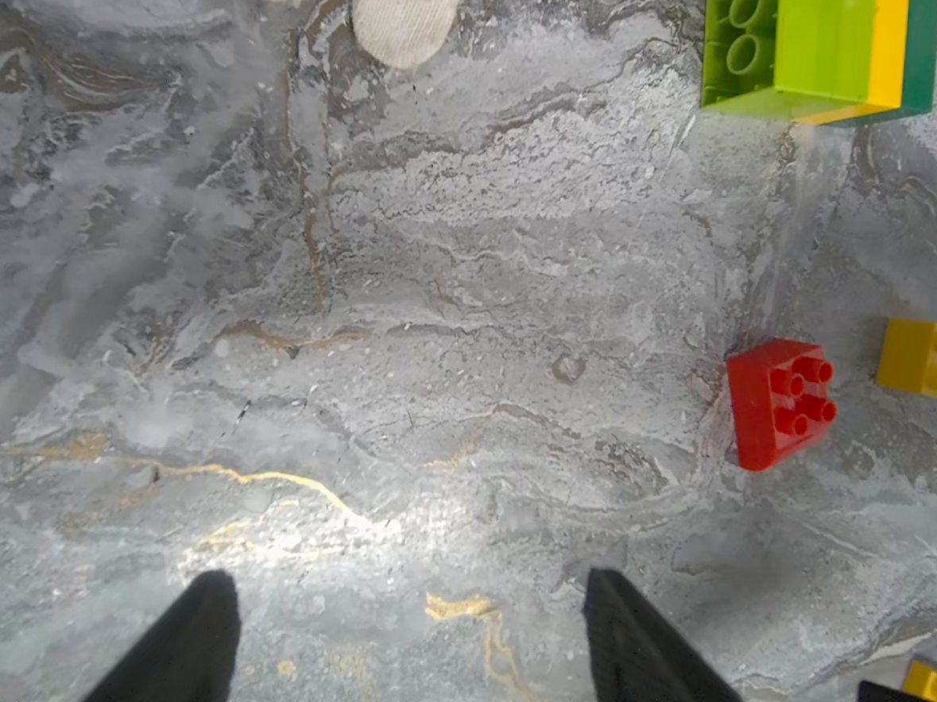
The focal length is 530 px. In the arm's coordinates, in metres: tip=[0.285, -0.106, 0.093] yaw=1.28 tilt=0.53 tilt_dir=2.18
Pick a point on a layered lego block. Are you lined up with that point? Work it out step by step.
Layered lego block: pixel (836, 7)
Where the gripper would land: (327, 454)
Gap right in the image ≈ 0.181 m
Gap up in the image ≈ 0.144 m
Image right, in the arm's axes = (cos(yaw), sin(yaw)) = (cos(1.28), sin(1.28)) = (0.287, 0.958)
Image up, in the arm's axes = (-sin(yaw), cos(yaw)) = (-0.958, 0.287)
Move = gap right × image right + gap up × image up = 0.181 × (0.287, 0.958) + 0.144 × (-0.958, 0.287) = (-0.086, 0.215) m
Target = tip + move = (0.285, -0.106) + (-0.086, 0.215) = (0.199, 0.109) m
Length of the move = √((-0.086)² + 0.215²) = 0.232 m
Lined up (within 0.02 m)? 0.232 ≥ 0.02, so no
